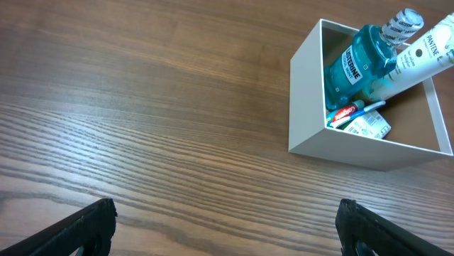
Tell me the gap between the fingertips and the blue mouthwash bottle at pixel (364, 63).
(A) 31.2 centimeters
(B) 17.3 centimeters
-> A
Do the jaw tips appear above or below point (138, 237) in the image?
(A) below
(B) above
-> B
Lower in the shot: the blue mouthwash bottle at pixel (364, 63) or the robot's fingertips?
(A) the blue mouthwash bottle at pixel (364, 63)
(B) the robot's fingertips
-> B
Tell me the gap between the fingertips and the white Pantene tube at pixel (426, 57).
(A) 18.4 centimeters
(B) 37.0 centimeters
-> B
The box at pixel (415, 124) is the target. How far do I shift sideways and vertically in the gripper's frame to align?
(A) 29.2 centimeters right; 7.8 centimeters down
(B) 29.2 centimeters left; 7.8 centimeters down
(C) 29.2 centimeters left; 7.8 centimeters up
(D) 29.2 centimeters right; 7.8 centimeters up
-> A
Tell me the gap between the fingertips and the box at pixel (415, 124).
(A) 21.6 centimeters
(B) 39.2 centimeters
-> B
